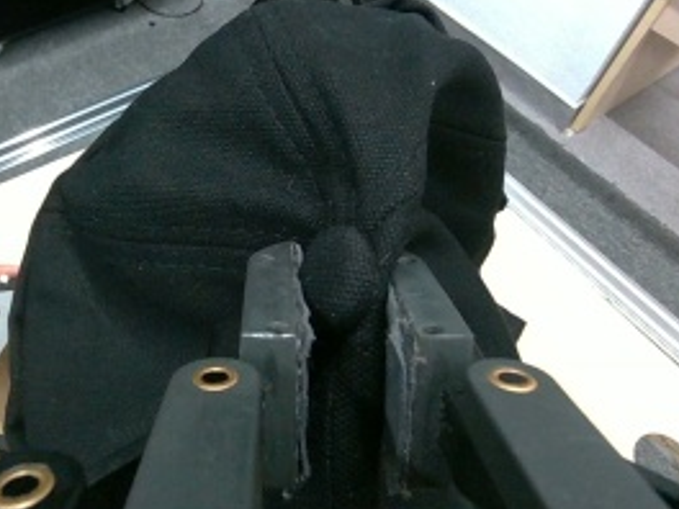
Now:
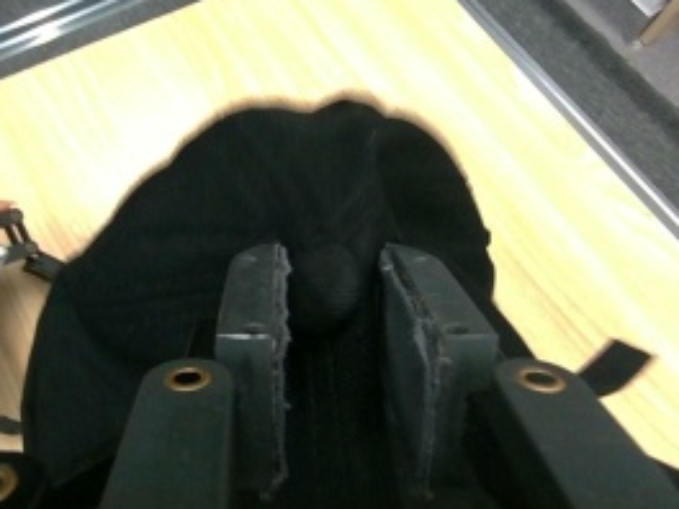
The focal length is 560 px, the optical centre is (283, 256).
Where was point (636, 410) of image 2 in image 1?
hidden
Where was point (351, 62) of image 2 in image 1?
hidden
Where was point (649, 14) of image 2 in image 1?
[574, 106]
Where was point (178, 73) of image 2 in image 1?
hidden
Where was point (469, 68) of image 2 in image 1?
hidden
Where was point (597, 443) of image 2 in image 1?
on the gripper
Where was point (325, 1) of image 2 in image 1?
hidden
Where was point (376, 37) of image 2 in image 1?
hidden
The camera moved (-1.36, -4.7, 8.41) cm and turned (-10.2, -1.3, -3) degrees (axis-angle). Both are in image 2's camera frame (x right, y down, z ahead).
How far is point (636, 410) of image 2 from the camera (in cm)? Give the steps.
Same point in image 1: hidden, so can't triangulate
Estimated depth: about 38.7 cm
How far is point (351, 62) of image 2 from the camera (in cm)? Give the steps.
Same point in image 1: hidden, so can't triangulate
Estimated depth: about 49.4 cm
